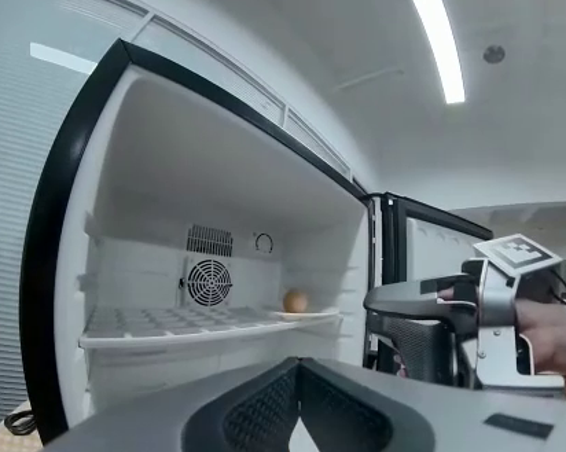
Q1. How much distance separates the camera from pixel (441, 184) in mm?
A1. about 2278 mm

Q2. Estimate the real-world distance between pixel (275, 260) and pixel (351, 316). Use mm.
A2. about 211 mm

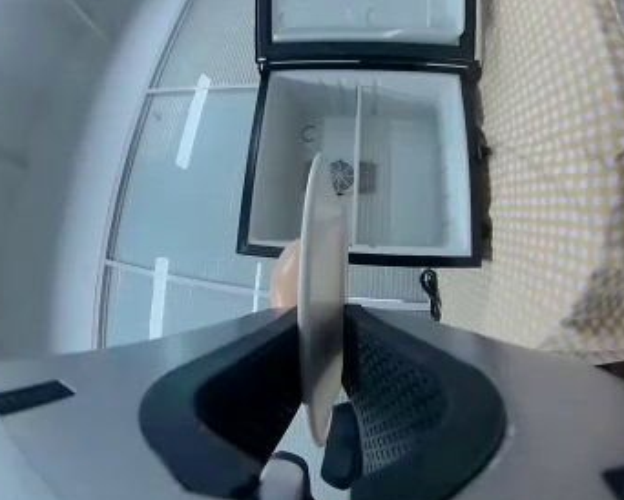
Q3. How much distance separates the camera from pixel (256, 194) in mm?
A3. about 535 mm

Q4. Estimate the real-world distance between pixel (92, 334) and pixel (256, 194). Use mm.
A4. about 1630 mm

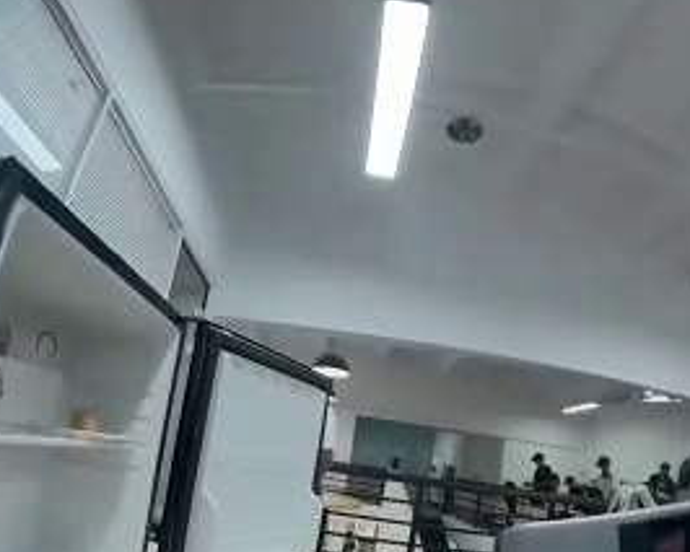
Q5. How much distance separates the camera from pixel (115, 408) in mm?
A5. about 522 mm

Q6. Estimate the real-world distance between pixel (115, 156) and pixel (175, 234). Use mm.
A6. about 831 mm

